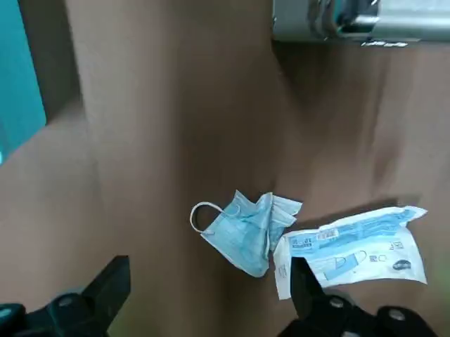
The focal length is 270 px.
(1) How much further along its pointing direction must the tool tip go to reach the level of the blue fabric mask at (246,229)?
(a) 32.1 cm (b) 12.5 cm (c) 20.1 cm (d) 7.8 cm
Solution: c
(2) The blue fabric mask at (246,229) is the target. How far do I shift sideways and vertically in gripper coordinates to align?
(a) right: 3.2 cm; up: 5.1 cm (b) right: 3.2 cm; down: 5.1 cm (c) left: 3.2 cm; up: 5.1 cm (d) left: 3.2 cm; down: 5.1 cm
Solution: b
